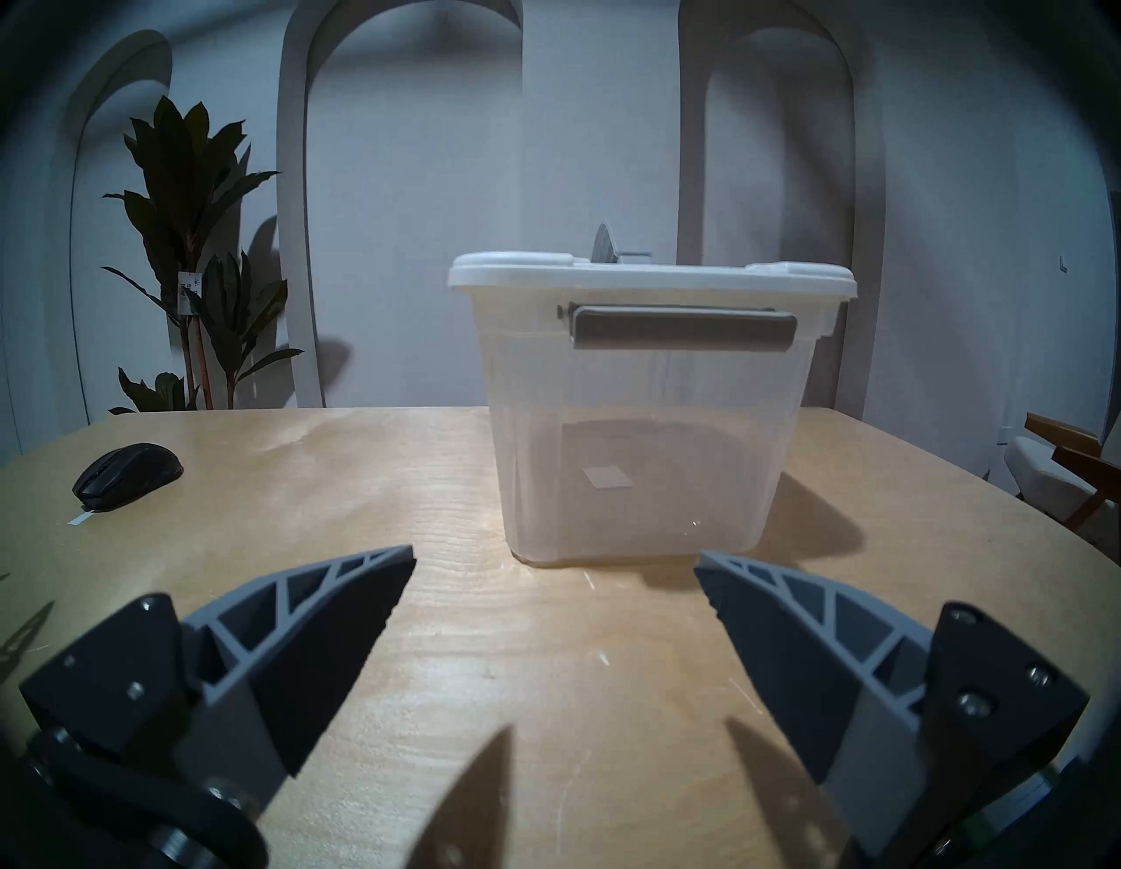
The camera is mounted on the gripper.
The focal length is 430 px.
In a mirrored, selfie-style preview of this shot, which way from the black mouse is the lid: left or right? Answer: Left
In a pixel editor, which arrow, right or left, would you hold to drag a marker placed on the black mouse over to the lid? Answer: Right
